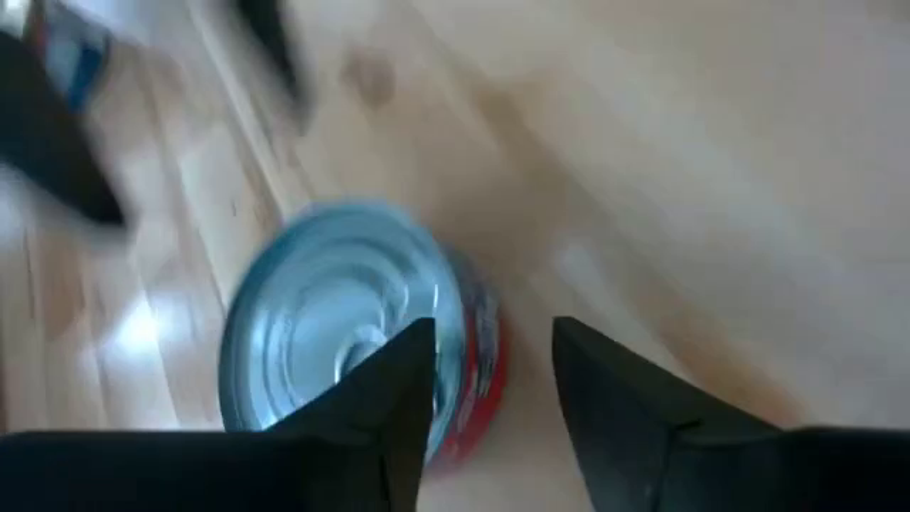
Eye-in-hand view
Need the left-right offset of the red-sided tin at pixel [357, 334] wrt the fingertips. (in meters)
left: 0.037 m
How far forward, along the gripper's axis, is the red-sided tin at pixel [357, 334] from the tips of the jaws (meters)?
0.013 m
